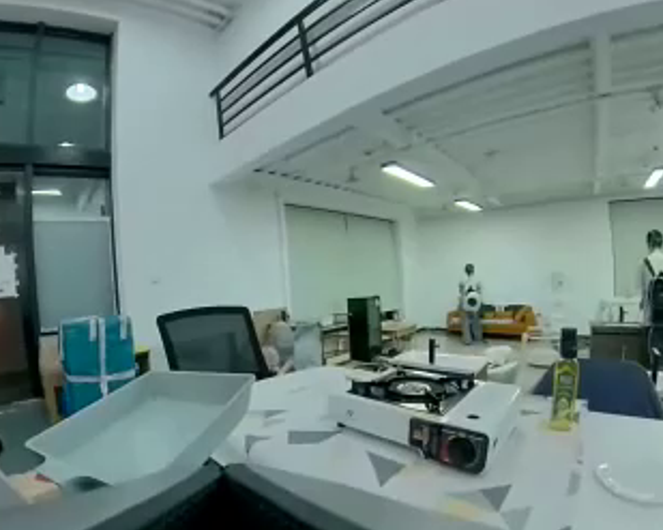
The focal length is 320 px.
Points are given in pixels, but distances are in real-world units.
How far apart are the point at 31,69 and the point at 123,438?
4522 millimetres

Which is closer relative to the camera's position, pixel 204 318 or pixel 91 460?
pixel 91 460

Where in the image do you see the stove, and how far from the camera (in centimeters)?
(430, 400), 61.3 centimeters

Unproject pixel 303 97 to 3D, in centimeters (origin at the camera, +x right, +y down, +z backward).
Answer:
(-18.3, -146.8, -277.3)

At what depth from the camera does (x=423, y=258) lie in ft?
23.192

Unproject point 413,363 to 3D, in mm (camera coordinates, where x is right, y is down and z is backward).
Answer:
(580, 661, -2241)

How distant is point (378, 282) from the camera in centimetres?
654.5

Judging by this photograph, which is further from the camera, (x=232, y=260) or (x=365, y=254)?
(x=365, y=254)

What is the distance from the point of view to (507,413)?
22.12 inches

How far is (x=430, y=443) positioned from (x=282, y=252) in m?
4.272

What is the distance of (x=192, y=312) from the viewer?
1354 mm

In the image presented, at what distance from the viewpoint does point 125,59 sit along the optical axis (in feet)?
10.130

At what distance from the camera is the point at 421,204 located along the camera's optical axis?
710.8cm

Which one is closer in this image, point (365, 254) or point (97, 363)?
point (97, 363)

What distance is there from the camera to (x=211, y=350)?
4.340 feet

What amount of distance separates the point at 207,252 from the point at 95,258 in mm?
1325

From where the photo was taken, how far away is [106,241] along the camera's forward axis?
3.019 meters

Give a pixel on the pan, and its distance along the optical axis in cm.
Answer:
[142, 421], 31.0 cm

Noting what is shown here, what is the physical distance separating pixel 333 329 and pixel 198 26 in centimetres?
494.5
